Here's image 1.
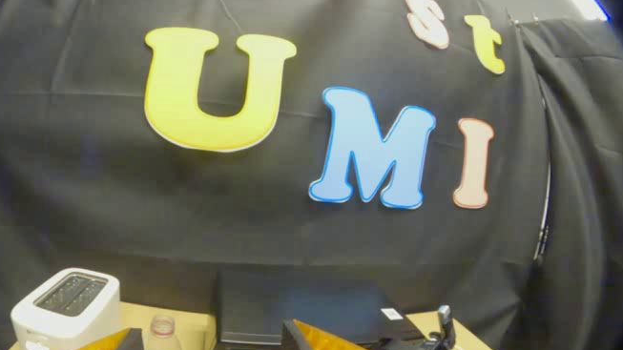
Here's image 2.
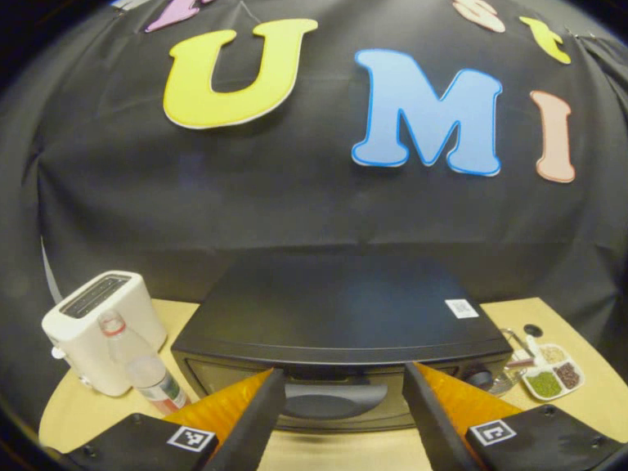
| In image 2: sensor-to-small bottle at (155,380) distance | 22.0 centimeters |
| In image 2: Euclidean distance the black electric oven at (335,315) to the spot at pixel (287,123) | 41.5 centimeters |
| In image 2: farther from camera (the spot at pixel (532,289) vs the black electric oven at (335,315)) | the spot at pixel (532,289) |
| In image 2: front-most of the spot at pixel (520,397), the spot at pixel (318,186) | the spot at pixel (520,397) |
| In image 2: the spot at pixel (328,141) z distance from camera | 48.6 centimeters |
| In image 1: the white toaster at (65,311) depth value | 30.2 centimeters |
